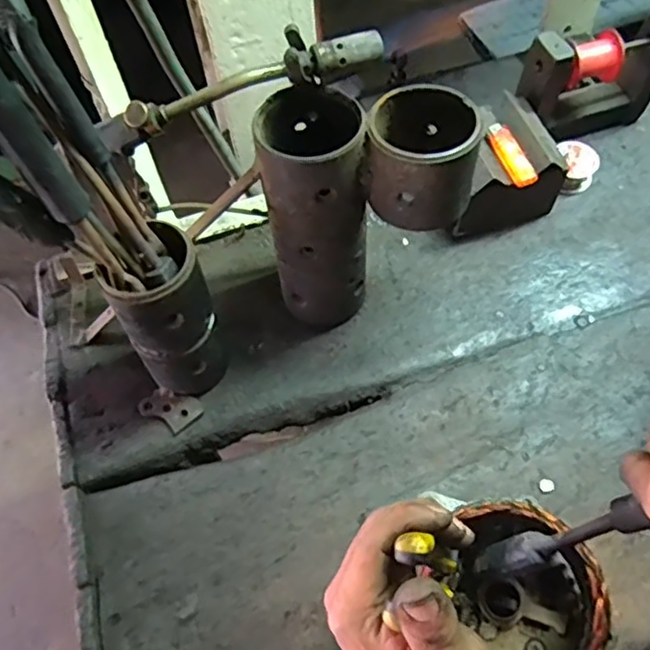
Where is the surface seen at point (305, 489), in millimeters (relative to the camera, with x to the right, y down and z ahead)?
(-18, 153, 573)

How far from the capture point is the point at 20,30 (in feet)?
1.25

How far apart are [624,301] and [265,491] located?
421 mm

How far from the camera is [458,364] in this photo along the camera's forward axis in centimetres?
62.7

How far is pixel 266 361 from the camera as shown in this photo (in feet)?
2.05

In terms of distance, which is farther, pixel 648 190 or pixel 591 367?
pixel 648 190

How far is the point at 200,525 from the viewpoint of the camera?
1.830 ft

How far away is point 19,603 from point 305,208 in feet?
4.28

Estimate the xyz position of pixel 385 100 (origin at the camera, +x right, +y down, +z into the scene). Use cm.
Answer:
(4.7, -17.8, 48.7)

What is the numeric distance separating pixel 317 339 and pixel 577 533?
0.33 m

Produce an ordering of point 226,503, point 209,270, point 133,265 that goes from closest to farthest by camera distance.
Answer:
point 133,265
point 226,503
point 209,270

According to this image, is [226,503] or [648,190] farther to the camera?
[648,190]

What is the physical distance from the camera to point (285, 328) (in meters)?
0.65

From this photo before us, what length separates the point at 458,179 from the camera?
1.576 feet

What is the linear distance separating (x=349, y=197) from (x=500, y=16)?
4.584 ft

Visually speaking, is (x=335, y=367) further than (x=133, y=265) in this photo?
Yes

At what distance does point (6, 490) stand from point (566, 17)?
1659 millimetres

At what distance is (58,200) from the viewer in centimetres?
41.8

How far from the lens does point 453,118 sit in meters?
0.50

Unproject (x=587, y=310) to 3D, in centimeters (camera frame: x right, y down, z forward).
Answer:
(27.4, -1.5, 64.5)

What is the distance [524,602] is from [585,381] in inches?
9.04

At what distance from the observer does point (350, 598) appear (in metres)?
0.32

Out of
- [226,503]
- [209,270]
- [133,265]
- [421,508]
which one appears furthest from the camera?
[209,270]
